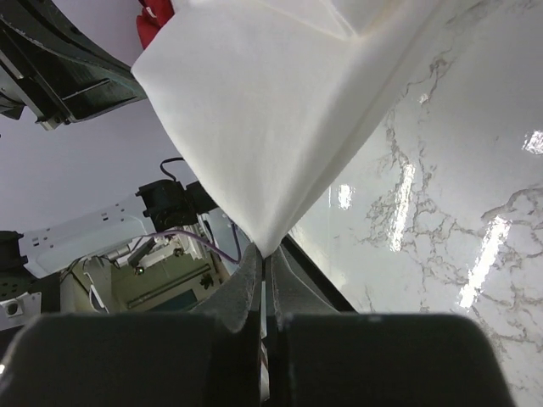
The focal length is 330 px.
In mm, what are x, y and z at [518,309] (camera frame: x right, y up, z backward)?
(121, -51, -160)

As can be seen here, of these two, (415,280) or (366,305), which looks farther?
(366,305)

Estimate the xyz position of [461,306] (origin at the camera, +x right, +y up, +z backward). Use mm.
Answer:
(114, -60, -194)

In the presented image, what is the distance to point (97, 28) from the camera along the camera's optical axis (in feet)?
2.175

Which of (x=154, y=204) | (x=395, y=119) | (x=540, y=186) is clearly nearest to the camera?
(x=540, y=186)

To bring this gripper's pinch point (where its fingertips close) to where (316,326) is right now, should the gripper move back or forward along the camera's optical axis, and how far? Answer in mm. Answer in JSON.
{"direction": "back", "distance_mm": 115}

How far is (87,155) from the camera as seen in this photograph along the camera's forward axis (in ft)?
2.582

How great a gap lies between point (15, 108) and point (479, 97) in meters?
0.400

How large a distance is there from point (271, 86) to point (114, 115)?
712mm

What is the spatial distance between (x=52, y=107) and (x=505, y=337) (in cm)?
37.9

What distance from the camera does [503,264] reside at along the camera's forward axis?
157 mm

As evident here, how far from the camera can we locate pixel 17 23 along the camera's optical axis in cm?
25.2

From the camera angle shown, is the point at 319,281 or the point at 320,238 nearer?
the point at 320,238

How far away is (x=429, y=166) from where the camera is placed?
0.174 metres

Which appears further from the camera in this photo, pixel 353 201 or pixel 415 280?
pixel 353 201

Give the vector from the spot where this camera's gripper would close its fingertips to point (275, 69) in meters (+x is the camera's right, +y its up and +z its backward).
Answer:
(0.005, 0.091, -0.024)

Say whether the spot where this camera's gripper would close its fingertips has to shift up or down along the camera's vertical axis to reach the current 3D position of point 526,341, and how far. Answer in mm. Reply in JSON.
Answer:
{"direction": "down", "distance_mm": 47}

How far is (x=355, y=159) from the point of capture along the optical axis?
23.0 centimetres

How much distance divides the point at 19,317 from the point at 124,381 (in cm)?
105.0

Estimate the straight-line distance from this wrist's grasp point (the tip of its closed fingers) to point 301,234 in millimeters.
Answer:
237

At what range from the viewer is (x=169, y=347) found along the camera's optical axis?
0.103 feet

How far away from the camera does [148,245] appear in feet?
4.914

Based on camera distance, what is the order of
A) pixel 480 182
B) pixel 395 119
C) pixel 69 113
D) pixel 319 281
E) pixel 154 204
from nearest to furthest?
pixel 480 182 < pixel 395 119 < pixel 69 113 < pixel 319 281 < pixel 154 204

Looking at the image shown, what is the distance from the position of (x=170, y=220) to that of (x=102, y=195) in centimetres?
38.5

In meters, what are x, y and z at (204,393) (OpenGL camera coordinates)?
(-0.007, -0.021, -0.037)

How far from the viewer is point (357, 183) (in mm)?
240
